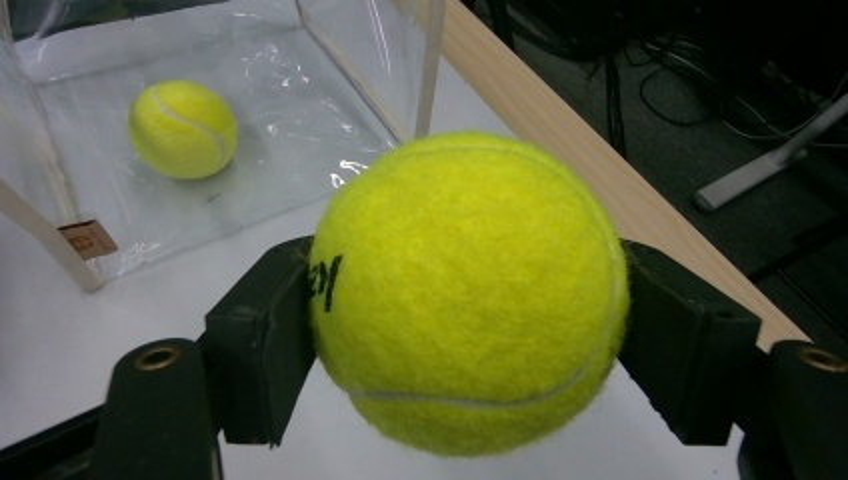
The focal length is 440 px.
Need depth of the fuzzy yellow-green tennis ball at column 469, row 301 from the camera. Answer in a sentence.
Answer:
The distance from the camera to the fuzzy yellow-green tennis ball at column 469, row 301 is 71mm.
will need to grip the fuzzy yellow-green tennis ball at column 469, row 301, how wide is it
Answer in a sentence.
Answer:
The real-world width of the fuzzy yellow-green tennis ball at column 469, row 301 is close to 59mm.
